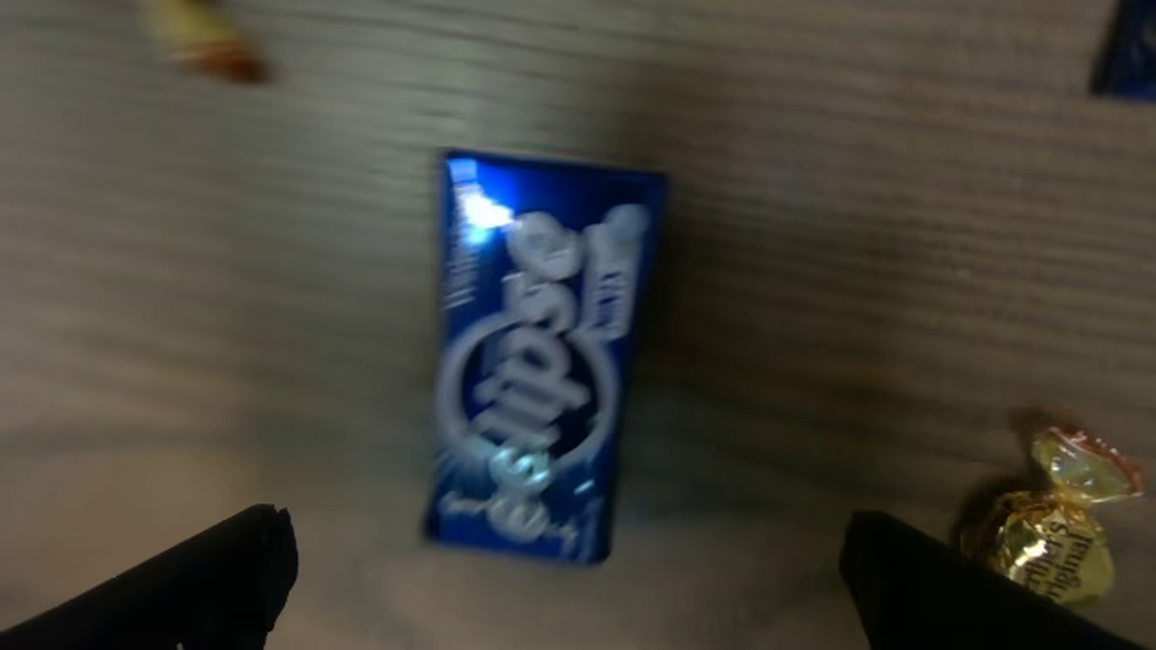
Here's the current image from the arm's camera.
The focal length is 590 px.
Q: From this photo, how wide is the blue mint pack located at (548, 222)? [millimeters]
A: 33 millimeters.
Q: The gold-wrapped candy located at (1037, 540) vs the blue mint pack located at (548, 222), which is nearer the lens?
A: The blue mint pack.
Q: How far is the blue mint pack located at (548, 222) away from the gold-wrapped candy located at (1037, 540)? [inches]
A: 4.8 inches.
